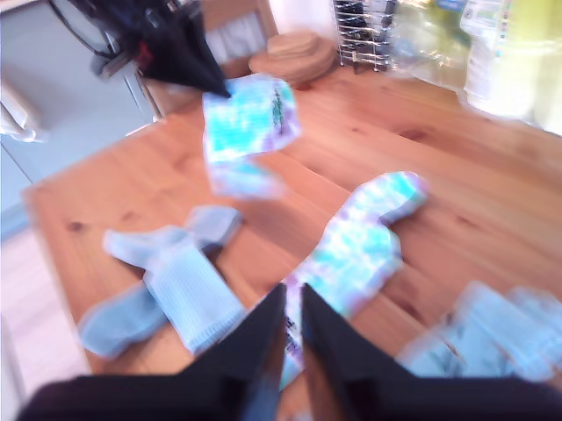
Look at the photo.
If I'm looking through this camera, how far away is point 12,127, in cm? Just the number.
169.8
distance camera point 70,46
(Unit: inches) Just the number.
67.2
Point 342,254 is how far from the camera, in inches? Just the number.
17.3
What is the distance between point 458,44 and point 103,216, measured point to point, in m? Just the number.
0.605
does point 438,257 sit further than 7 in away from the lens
yes
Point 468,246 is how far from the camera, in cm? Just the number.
42.6
